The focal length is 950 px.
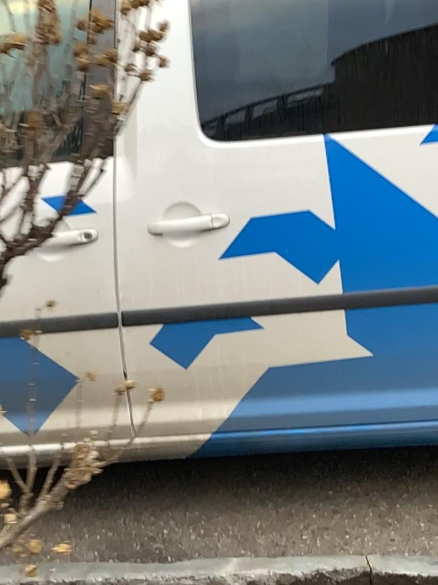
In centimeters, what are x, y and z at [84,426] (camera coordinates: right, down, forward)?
(-17, 17, 124)

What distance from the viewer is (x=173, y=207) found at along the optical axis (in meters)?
2.31

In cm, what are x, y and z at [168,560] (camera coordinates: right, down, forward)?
(-12, 64, 237)

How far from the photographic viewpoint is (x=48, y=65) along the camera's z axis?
111 centimetres

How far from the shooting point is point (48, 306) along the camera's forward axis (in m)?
2.35

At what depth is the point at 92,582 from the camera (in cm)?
210

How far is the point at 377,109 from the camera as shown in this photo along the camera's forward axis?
7.54 feet

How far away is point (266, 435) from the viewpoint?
2477 millimetres

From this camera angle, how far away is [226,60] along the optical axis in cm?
227

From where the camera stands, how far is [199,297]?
2.37 m

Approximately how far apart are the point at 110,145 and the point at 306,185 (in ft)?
4.40

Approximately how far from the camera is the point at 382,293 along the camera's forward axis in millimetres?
2385

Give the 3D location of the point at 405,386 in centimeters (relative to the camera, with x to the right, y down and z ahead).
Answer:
(47, 23, 248)
